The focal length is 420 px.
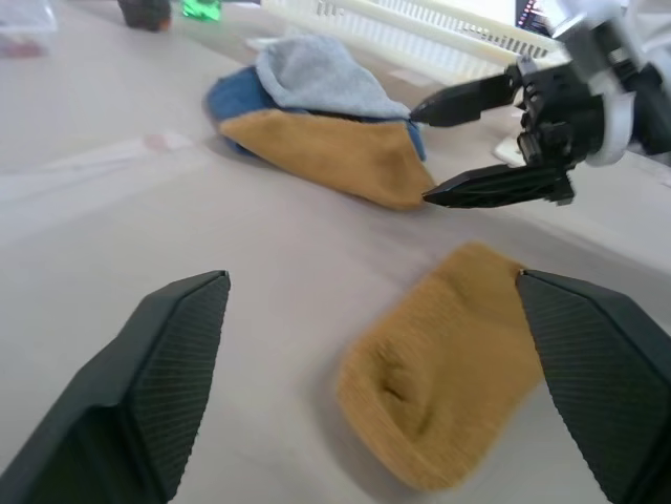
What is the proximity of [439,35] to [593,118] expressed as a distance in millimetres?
205

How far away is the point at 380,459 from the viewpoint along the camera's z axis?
14.3 cm

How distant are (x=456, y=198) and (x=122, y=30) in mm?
473

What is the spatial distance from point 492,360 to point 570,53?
0.160 metres

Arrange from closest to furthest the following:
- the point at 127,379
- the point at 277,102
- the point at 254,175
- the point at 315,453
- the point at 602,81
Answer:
the point at 127,379 → the point at 315,453 → the point at 602,81 → the point at 254,175 → the point at 277,102

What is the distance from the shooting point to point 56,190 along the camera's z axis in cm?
23.6

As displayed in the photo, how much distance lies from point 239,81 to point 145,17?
0.225 m

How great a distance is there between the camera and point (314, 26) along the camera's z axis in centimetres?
46.0

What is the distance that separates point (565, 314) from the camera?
82 mm

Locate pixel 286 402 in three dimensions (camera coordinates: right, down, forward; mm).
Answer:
(-19, 57, 160)

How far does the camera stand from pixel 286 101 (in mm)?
374

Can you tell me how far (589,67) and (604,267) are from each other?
0.149m

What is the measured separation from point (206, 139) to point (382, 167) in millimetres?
138

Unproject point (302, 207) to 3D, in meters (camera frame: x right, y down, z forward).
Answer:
(-0.023, -0.031, 0.276)

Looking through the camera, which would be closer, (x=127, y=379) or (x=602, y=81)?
(x=127, y=379)

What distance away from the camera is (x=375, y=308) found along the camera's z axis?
0.701ft

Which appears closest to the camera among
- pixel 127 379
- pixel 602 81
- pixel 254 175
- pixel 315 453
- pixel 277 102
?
pixel 127 379

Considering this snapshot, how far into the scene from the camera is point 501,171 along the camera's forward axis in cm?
24.4

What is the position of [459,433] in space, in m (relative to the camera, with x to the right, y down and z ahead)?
(0.045, 0.066, 0.152)

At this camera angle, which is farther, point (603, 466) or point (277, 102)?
point (277, 102)

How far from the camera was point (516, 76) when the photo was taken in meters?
0.264

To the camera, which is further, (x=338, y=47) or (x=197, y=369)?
(x=338, y=47)

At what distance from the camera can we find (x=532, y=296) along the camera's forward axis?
0.095 meters
